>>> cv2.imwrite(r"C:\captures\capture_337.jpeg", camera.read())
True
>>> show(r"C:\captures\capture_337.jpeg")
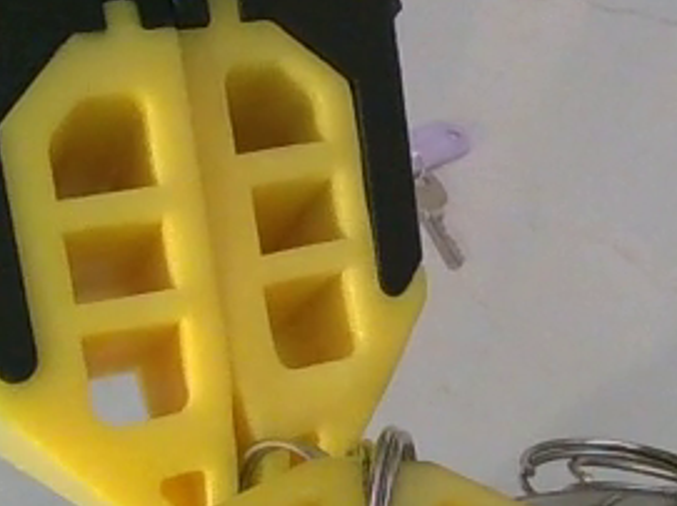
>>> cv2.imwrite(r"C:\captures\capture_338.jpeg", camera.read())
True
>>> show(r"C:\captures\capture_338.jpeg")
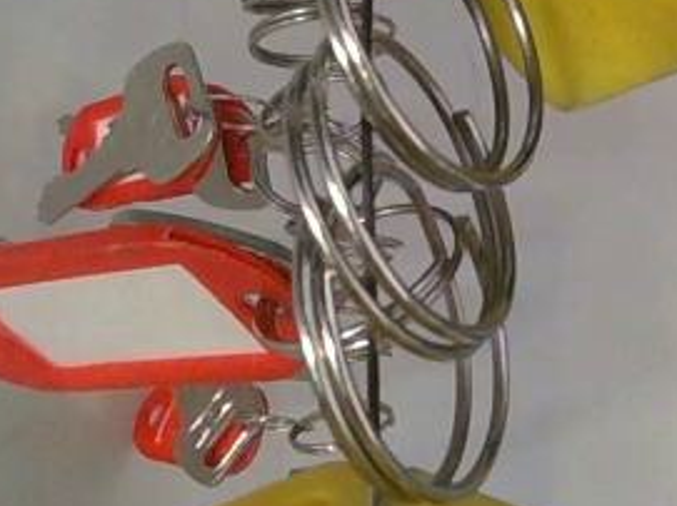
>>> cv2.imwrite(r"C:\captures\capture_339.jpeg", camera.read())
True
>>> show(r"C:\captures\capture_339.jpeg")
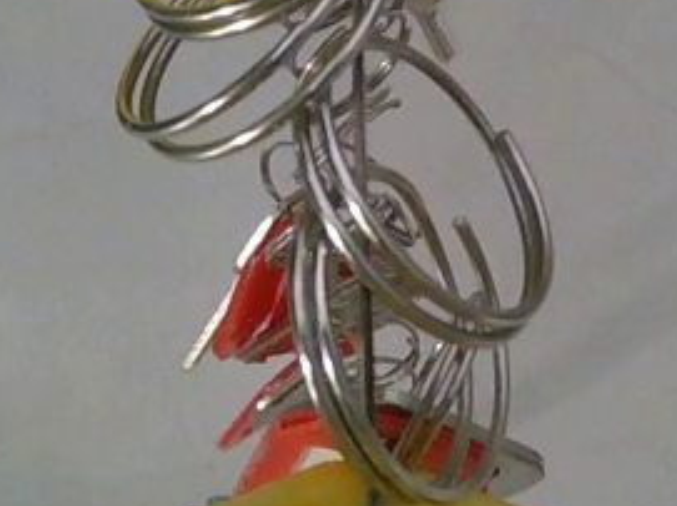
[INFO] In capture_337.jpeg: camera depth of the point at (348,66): 11.1 cm
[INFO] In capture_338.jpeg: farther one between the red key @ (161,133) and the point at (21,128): the point at (21,128)
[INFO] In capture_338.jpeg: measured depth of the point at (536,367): 43.4 cm
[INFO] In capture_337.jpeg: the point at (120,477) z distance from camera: 10.3 cm
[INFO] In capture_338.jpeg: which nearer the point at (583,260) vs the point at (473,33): the point at (473,33)
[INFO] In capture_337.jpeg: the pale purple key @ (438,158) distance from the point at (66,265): 33.2 cm
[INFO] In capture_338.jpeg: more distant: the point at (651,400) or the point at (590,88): the point at (651,400)
